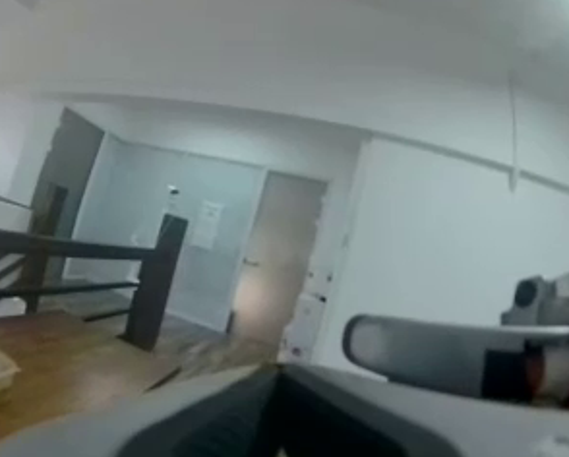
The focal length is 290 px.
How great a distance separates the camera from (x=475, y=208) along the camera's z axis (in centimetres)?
196.9

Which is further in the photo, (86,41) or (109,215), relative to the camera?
(109,215)

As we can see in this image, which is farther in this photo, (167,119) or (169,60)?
(167,119)

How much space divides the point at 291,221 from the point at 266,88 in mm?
2453

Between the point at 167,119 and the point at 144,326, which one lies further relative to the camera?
the point at 167,119

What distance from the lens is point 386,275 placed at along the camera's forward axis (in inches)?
78.59

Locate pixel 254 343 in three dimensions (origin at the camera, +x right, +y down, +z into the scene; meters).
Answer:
(-0.432, 1.716, 4.166)

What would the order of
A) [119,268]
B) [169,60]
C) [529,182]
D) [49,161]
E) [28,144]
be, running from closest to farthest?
[529,182]
[169,60]
[28,144]
[49,161]
[119,268]

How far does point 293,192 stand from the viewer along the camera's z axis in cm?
446.7

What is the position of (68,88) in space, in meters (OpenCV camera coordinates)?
(-2.301, -1.508, 2.486)

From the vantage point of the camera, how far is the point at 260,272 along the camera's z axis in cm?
439.6

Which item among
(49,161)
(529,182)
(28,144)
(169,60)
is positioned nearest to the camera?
(529,182)

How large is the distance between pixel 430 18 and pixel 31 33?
4.93 metres

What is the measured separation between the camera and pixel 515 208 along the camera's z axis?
192.5 centimetres

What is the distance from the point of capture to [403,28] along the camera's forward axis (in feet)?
7.07

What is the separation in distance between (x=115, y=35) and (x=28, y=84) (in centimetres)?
135.1

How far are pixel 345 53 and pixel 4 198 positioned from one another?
4.10m

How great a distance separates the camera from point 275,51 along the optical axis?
2257 mm

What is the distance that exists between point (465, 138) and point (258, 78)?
5.572 feet

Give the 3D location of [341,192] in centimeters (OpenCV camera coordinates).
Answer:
(85.1, -53.1, 428.6)

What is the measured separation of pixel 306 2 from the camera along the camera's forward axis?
228.2cm

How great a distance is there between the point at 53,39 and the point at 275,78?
309.0 centimetres

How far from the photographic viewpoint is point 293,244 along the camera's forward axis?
4.39 meters
